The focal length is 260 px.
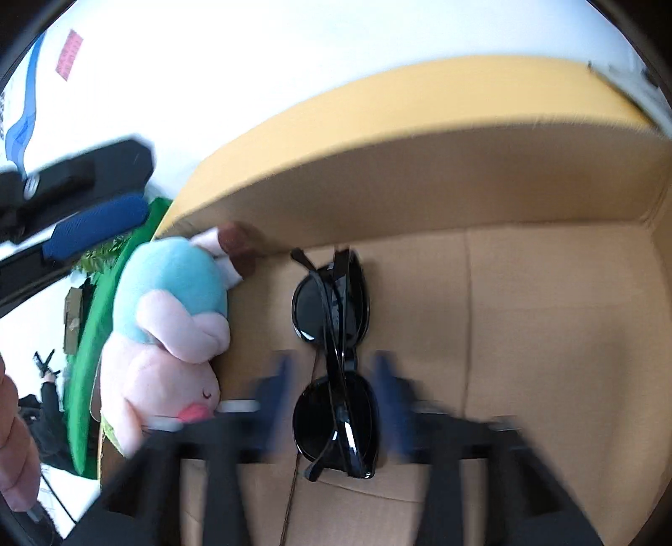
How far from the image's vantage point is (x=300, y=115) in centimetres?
43.0

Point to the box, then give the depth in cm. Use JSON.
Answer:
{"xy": [546, 336], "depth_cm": 9.9}

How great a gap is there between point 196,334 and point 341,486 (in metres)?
0.120

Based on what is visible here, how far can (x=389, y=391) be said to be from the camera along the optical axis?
0.089 meters

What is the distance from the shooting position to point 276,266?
8.47 inches

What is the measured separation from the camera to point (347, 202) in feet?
0.475

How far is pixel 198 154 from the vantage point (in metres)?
0.660

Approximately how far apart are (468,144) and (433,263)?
0.254 ft

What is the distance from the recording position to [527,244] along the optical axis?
0.123 meters

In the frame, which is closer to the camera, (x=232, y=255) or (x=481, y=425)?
(x=481, y=425)

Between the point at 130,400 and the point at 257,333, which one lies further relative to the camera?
the point at 257,333

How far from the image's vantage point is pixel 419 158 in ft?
0.350

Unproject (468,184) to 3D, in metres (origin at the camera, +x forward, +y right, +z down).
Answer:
(0.113, 0.071, -0.055)

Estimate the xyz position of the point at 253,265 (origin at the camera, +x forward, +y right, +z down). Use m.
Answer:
(0.210, -0.066, -0.021)

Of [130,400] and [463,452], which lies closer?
[463,452]

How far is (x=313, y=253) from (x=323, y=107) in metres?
0.372

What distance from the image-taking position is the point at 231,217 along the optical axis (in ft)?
0.559

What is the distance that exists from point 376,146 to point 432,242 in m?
0.077
